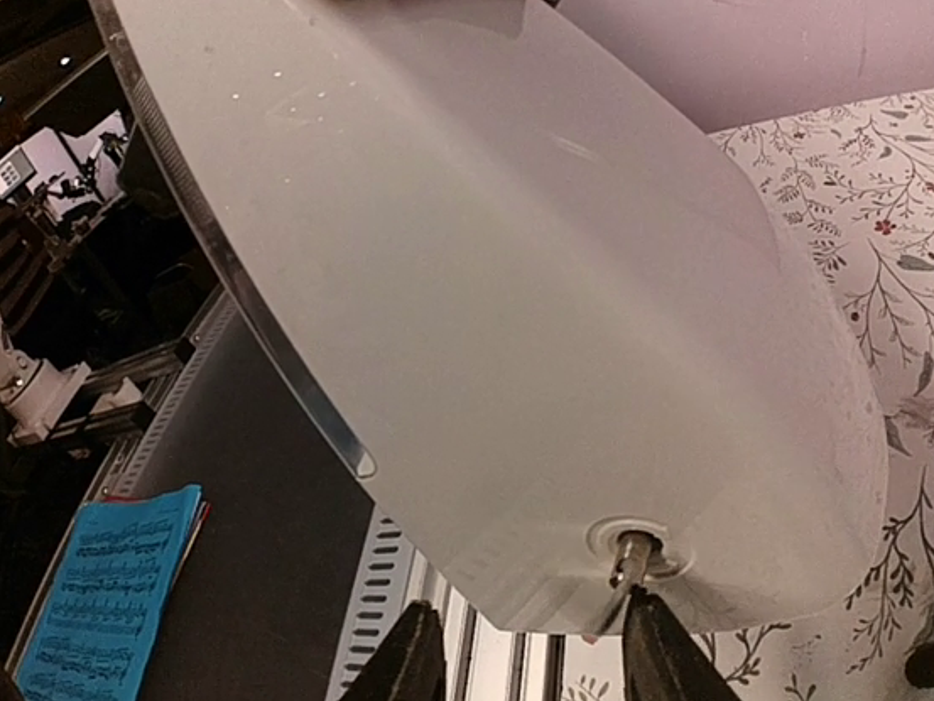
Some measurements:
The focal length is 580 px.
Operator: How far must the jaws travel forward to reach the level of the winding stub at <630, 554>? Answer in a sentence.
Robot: The along-axis distance from the fingertips to the winding stub at <630, 554> works out to 10 mm.
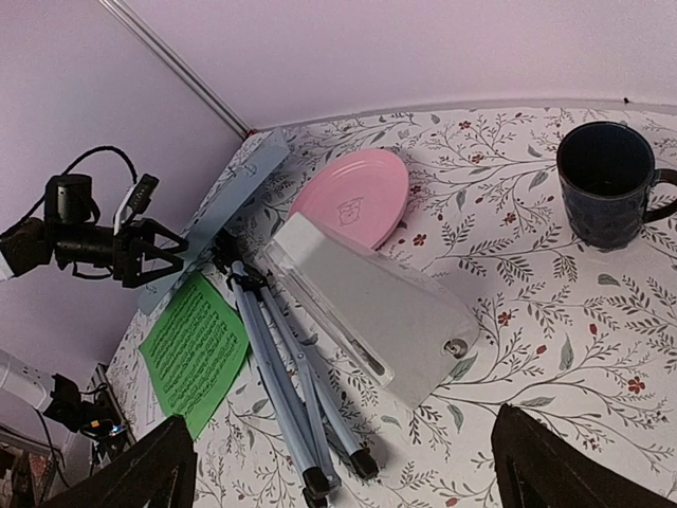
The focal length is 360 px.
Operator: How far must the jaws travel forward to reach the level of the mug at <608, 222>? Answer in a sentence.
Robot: The along-axis distance from the fingertips to the mug at <608, 222> works out to 166 mm.
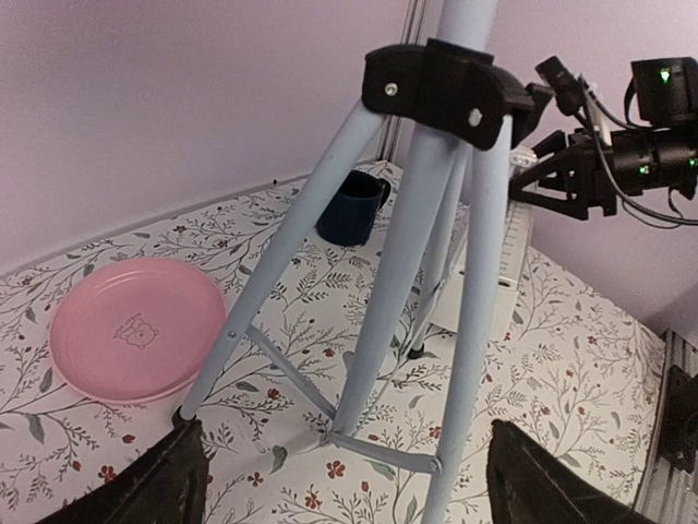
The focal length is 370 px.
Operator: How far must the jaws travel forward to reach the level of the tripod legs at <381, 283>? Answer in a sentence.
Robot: The along-axis distance from the fingertips to the tripod legs at <381, 283> works out to 93 mm.
